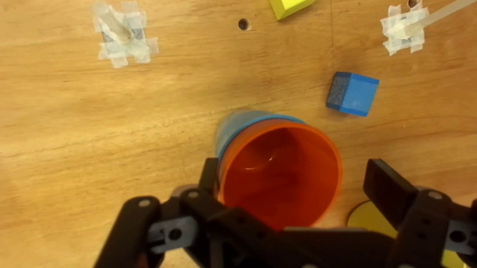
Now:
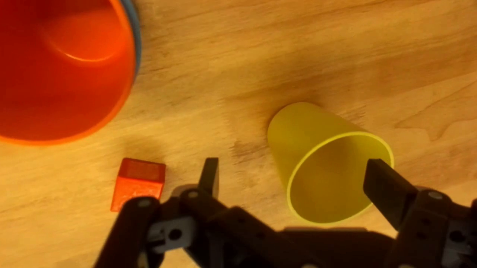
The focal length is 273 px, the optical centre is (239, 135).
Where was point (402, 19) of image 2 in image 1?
[453, 145]
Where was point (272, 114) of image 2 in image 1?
[352, 208]
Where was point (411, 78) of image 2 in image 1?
[460, 187]
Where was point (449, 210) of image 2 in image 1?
on the gripper
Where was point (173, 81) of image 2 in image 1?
hidden
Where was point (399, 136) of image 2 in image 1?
hidden
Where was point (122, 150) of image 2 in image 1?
hidden
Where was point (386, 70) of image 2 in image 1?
[441, 180]
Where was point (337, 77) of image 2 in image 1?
hidden
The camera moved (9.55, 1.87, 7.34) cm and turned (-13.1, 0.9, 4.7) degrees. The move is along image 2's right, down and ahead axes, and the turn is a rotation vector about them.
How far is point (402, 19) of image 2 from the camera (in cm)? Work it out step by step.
Match in image 1: (453, 145)
Lens distortion: small
Without the rotation = (453, 145) rotated by (13.1, -0.9, -4.7) degrees = (449, 64)
Disparity in x = 449 - 402 = 47 px
Pixels from centre = 449 - 239 = 210 px
Depth = (focal length * move right - pixels from centre * move ahead) / disparity = (273 * 9.55 - 210 * 7.34) / 47 = (2607.15 - 1541.4) / 47 = 1065.75 / 47 = 22.7 cm
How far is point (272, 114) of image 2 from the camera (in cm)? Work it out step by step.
Match in image 1: (352, 208)
Lens distortion: small
Without the rotation = (352, 208) rotated by (13.1, -0.9, -4.7) degrees = (347, 135)
Disparity in x = 347 - 272 = 75 px
Pixels from centre = 347 - 239 = 108 px
Depth = (focal length * move right - pixels from centre * move ahead) / disparity = (273 * 9.55 - 108 * 7.34) / 75 = (2607.15 - 792.72) / 75 = 1814.43 / 75 = 24.2 cm
